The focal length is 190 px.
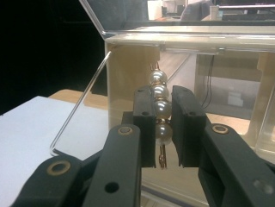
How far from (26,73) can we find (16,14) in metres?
0.33

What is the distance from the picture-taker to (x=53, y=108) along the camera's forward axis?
582 mm

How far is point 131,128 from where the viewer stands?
77 millimetres

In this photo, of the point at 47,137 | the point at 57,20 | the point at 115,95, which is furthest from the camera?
the point at 57,20

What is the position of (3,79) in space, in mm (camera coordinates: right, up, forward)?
(-749, 133, 1088)

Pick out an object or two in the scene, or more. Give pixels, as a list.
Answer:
- pearl pin [159, 114]

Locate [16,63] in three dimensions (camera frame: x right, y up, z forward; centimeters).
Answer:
(-71.1, 23.4, 113.1)

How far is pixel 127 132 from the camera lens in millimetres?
74

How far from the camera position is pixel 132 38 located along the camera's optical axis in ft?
0.47

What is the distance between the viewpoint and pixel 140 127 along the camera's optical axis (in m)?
0.08

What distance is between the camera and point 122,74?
0.575 feet

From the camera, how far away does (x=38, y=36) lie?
1.22 metres

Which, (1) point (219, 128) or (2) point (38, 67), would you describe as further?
(2) point (38, 67)

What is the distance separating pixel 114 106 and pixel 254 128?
147 millimetres

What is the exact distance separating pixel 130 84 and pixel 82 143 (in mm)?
286

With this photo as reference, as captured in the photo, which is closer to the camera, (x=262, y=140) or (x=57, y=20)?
(x=262, y=140)

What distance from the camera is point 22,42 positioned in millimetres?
1146

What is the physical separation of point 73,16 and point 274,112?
4.549ft
